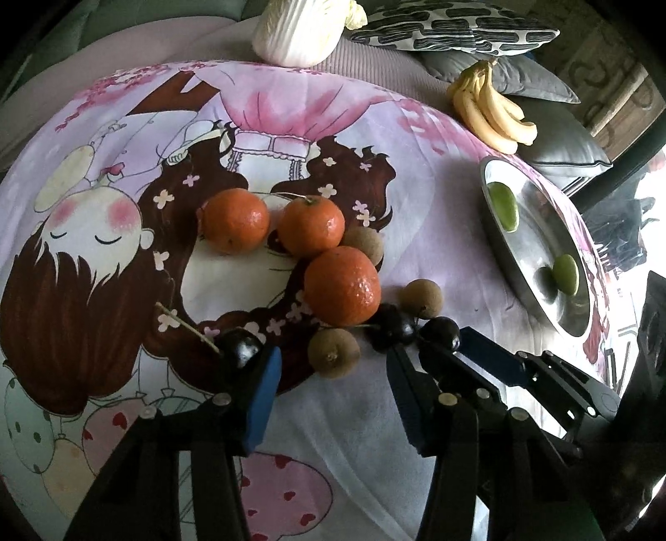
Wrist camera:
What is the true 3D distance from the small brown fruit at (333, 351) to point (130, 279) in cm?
Estimated: 12.0cm.
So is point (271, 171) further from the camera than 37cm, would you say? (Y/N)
N
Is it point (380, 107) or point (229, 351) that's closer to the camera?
Point (229, 351), by the look of it.
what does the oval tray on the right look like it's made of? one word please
metal
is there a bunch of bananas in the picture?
yes, there's a bunch of bananas near the top right.
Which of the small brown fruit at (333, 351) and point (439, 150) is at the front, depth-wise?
It's the small brown fruit at (333, 351).
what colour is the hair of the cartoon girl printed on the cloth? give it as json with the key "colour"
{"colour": "brown"}
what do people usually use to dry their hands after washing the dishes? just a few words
a kitchen towel
